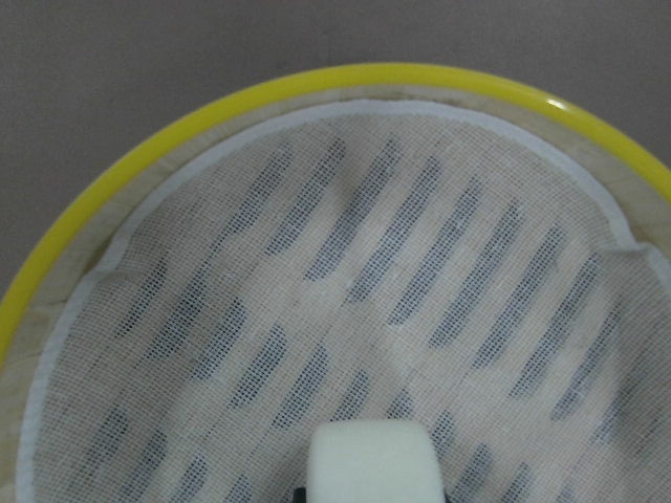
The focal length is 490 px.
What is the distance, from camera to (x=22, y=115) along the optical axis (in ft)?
0.636

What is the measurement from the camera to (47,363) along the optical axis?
153 millimetres

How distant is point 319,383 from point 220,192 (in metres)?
0.074

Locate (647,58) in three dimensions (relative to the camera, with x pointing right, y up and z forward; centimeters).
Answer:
(13.1, 8.2, 20.3)

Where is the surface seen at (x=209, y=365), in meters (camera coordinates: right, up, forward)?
(-0.044, -0.039, 0.169)

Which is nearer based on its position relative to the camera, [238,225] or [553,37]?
[238,225]

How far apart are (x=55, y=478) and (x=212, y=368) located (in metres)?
0.057

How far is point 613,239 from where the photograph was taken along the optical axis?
17.3 centimetres

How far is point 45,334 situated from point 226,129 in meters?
0.086

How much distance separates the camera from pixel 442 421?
16.9cm

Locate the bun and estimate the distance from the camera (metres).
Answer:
(372, 461), 0.126 metres

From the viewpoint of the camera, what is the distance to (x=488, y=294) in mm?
174

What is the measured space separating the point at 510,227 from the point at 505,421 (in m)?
0.069

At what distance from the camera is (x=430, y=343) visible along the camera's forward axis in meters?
0.172

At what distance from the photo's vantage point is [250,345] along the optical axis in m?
0.170

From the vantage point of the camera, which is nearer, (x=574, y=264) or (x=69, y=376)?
(x=69, y=376)

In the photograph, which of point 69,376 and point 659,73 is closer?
point 69,376

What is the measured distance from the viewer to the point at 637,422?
17.0 centimetres
